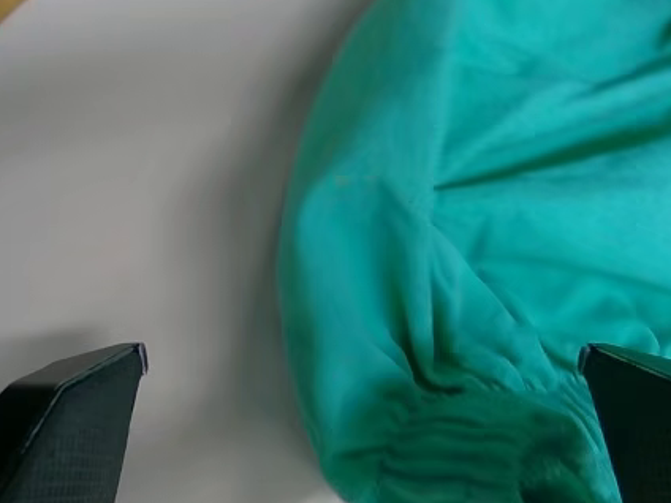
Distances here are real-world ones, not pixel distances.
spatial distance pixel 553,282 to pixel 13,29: 13.1 centimeters.
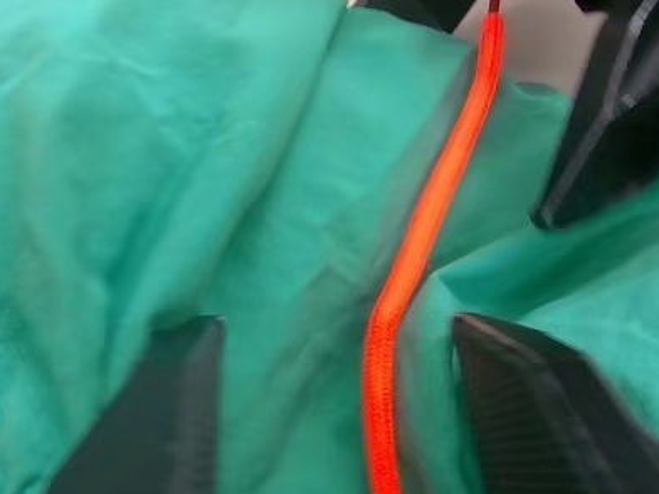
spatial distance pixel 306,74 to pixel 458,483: 7.1 centimeters.
